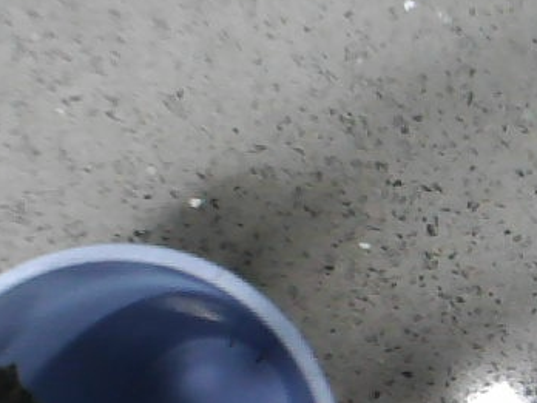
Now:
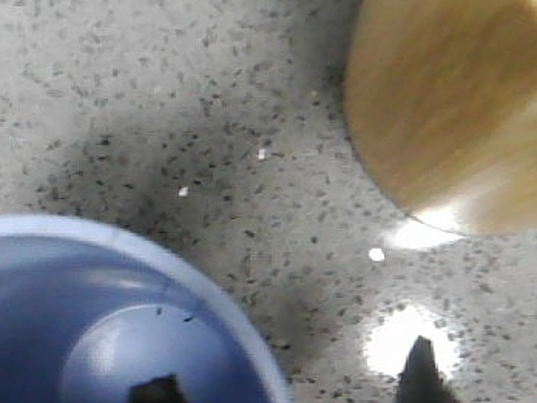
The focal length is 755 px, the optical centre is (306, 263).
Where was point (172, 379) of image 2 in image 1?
on the gripper
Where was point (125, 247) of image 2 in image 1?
moved
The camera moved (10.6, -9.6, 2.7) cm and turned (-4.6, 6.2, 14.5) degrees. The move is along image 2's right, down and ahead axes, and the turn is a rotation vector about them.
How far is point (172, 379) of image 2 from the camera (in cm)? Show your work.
In image 1: it moves with the camera, so can't triangulate
Estimated depth ≈ 11.8 cm
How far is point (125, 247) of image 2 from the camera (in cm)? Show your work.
In image 1: it moved, so can't triangulate
Estimated depth ≈ 10.4 cm
